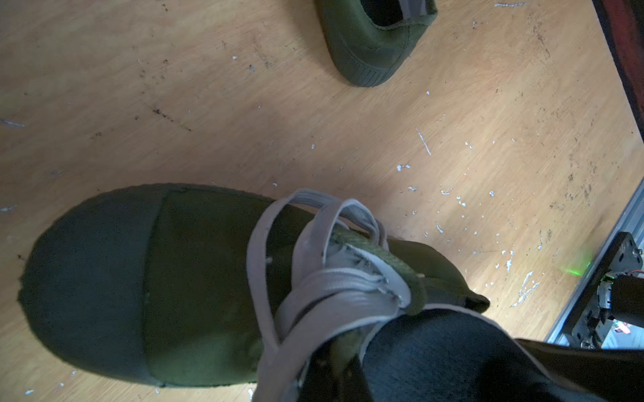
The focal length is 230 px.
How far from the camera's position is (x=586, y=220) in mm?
348

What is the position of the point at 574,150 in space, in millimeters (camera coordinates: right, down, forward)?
(370, -73, 338)

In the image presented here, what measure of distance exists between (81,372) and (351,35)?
0.29 meters

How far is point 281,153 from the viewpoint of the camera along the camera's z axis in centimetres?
19.4

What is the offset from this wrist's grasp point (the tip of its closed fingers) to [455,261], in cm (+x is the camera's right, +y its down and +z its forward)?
(14.6, 1.2, 16.3)

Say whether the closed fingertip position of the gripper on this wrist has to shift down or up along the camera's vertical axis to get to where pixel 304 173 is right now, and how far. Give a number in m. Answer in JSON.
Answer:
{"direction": "up", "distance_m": 0.074}

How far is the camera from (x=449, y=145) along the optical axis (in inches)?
10.08

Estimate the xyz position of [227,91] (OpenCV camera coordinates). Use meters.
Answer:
(-0.080, -0.083, 0.180)

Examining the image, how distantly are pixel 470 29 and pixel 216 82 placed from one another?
292 mm

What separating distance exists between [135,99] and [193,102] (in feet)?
0.12

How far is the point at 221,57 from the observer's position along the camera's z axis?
178 millimetres

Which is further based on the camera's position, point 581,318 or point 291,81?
point 581,318

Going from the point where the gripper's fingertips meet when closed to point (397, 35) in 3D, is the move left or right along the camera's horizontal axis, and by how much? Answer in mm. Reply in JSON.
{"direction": "right", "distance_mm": 52}

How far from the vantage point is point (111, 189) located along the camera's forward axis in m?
0.15

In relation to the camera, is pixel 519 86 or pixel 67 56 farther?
pixel 519 86

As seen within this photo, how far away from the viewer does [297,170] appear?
7.80 inches

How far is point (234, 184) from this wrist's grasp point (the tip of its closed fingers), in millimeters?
131

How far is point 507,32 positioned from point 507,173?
6.69 inches

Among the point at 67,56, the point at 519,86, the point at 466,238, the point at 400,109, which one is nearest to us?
the point at 67,56

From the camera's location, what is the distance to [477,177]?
271 mm

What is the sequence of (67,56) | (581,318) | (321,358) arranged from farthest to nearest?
1. (581,318)
2. (67,56)
3. (321,358)

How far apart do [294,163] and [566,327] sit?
0.45 metres

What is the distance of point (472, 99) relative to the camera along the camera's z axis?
26.8cm

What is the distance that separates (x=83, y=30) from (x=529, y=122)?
0.46 meters

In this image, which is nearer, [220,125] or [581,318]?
[220,125]

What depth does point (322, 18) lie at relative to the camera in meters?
0.19

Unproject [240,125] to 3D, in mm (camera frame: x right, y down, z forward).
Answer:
(-71, -59, 183)
